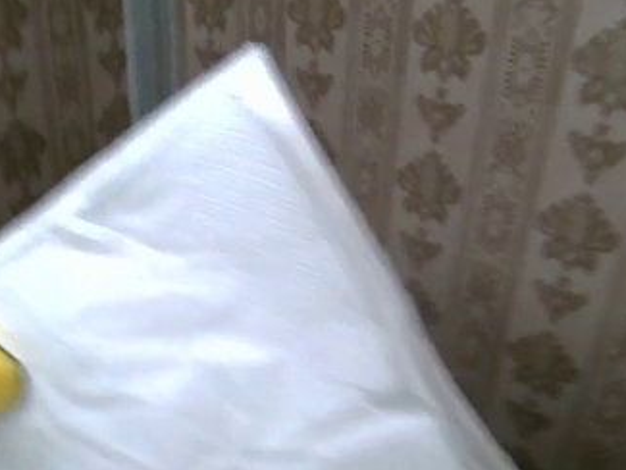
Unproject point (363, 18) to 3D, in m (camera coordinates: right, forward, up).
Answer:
(0.043, 0.717, 0.195)

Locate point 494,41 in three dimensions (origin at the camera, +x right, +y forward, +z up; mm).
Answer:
(145, 648, 156)

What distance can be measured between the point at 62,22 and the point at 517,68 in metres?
0.457

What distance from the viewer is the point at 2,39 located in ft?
2.417

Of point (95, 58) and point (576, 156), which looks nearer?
point (576, 156)

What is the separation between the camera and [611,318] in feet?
2.161

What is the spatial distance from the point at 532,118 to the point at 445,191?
10.7cm

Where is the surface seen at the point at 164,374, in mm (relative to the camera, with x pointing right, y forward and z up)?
(-37, 182, -34)

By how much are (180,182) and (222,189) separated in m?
0.010

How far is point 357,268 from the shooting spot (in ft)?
0.524

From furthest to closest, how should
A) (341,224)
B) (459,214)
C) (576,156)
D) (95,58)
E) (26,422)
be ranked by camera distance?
1. (95,58)
2. (459,214)
3. (576,156)
4. (26,422)
5. (341,224)

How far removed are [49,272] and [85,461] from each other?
5.6cm

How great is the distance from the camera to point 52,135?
817 millimetres

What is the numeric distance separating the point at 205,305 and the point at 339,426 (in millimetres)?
42

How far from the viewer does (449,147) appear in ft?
2.309

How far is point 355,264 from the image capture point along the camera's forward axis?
15.9 cm

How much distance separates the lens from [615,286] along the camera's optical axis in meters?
0.650

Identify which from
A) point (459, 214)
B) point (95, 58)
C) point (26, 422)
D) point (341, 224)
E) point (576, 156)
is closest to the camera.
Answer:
point (341, 224)

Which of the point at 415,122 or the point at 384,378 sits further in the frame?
the point at 415,122

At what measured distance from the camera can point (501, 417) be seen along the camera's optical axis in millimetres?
761

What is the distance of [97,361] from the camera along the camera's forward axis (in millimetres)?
187

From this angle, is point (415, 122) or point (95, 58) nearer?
point (415, 122)

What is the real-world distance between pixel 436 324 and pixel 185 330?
623 mm
